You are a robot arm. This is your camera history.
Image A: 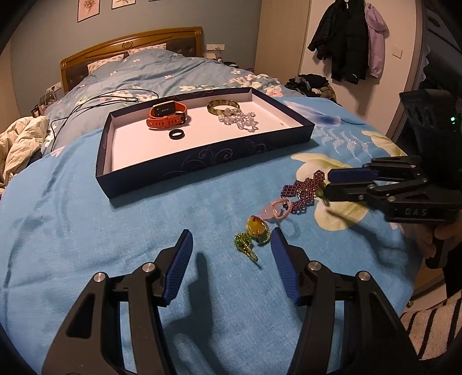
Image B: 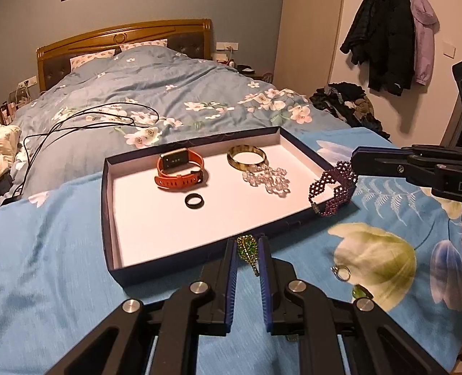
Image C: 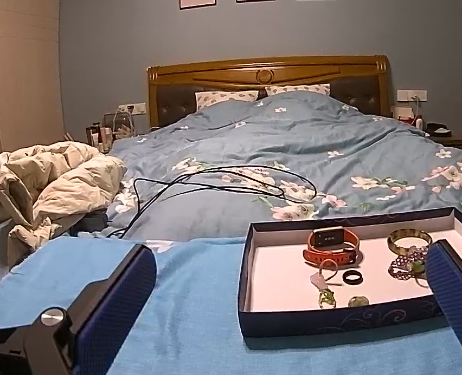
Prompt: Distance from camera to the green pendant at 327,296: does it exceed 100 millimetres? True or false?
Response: True.

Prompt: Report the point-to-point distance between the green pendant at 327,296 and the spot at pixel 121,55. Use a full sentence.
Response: The estimated distance from the spot at pixel 121,55 to the green pendant at 327,296 is 2695 millimetres.

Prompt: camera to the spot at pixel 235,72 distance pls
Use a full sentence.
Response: Seen from the camera, the spot at pixel 235,72 lies at a depth of 2337 millimetres.

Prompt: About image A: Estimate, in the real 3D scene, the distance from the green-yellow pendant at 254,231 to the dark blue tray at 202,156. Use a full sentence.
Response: Measured in 3D, the distance from the green-yellow pendant at 254,231 to the dark blue tray at 202,156 is 95 millimetres.

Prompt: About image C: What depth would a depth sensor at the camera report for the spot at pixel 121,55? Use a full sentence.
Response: Looking through the camera, the spot at pixel 121,55 is about 2516 millimetres away.

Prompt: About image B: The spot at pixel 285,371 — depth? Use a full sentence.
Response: Relative to the camera, the spot at pixel 285,371 sits at a depth of 124 millimetres.

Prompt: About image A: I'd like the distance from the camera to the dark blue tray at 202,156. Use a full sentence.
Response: The dark blue tray at 202,156 appears at a camera distance of 186 millimetres.

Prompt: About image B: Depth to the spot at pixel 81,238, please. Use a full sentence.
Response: The depth of the spot at pixel 81,238 is 209 millimetres.

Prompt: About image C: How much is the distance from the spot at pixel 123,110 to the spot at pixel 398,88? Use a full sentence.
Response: A string stretched from the spot at pixel 123,110 to the spot at pixel 398,88 would measure 2209 millimetres.

